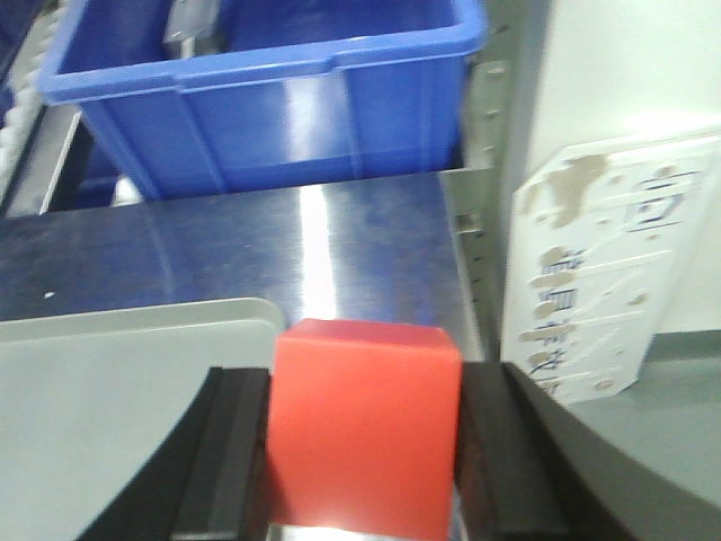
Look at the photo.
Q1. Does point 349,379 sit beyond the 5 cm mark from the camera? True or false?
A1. true

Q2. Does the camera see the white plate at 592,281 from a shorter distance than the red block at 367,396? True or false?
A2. false

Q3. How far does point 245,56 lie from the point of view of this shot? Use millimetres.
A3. roughly 432 mm

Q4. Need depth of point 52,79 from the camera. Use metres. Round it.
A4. roughly 0.44 m

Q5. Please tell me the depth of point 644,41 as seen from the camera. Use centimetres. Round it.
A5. roughly 66 cm

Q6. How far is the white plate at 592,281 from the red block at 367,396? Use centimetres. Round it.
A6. roughly 91 cm

